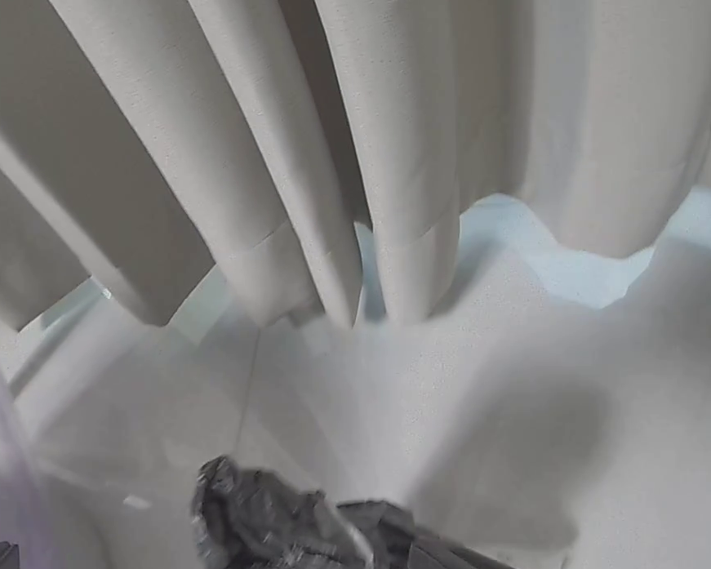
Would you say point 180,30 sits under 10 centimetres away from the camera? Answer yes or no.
No.
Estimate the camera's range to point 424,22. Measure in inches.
About 6.6 inches.
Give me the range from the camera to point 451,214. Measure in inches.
About 10.4 inches.
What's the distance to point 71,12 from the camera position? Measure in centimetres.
About 14.2 centimetres.
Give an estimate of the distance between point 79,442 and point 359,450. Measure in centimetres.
About 25.3 centimetres.
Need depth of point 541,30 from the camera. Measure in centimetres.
About 24.7 centimetres.
